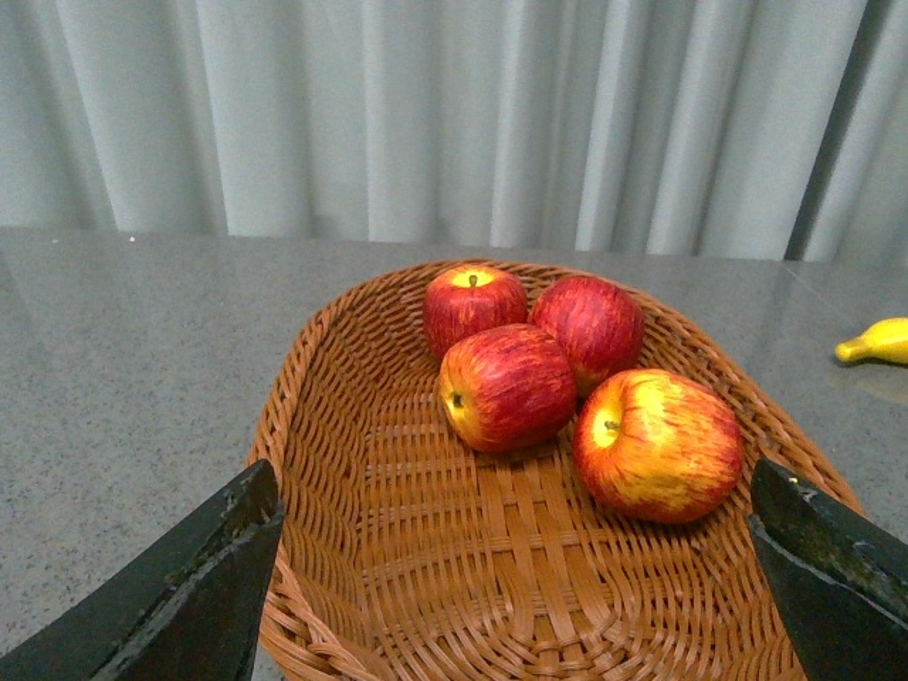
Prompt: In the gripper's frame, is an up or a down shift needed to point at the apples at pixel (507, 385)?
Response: down

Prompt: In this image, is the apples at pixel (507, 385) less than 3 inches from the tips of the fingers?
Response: no

